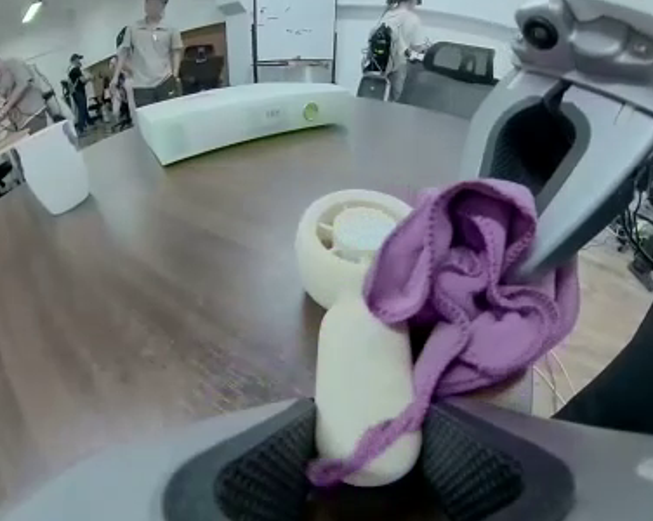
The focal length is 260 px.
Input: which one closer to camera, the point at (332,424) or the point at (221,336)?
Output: point at (332,424)
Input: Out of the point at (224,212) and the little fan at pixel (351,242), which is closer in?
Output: little fan at pixel (351,242)
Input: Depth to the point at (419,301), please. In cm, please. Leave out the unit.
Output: 9.8
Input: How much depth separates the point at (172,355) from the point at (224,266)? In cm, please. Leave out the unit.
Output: 5.1
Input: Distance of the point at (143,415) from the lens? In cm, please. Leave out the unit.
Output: 10.2
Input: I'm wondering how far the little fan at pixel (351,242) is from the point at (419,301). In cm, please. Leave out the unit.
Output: 4.1
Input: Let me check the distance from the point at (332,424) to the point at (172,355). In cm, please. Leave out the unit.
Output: 9.5
